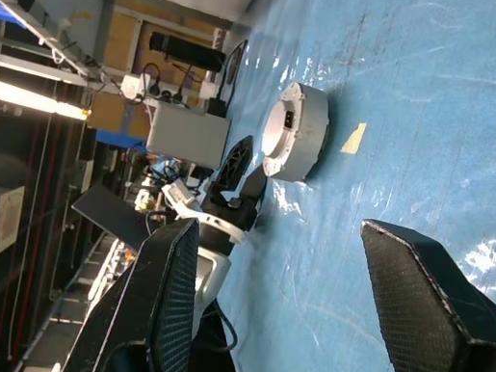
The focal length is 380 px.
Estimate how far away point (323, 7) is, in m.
0.443
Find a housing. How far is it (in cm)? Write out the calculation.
Position in the image: (294, 132)
Opposite edges: (281, 179), (308, 85)
Apparent size = √((308 - 281)² + (179 - 85)²) = 98 px
True size ≈ 8.6 cm
Distance = focal length × true size / apparent size = 380 × 8.6 / 98 = 33.3 cm
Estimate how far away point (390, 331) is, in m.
0.087
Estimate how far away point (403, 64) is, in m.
0.265
